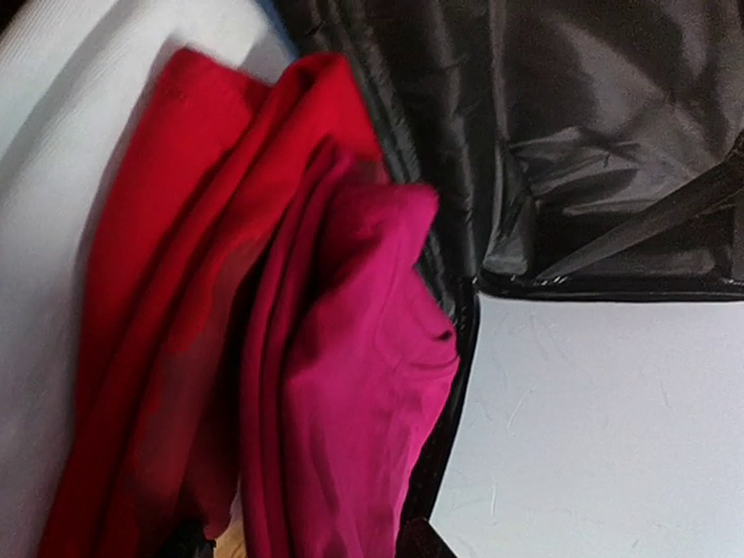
Operator: After spinning the image a full circle, would the red garment near column 153, row 461 lie right or left of centre?
Robot: left
Operator: From the viewpoint of someone looking out from the camera, is the white cloth near column 7, row 194 on their right or left?
Robot: left
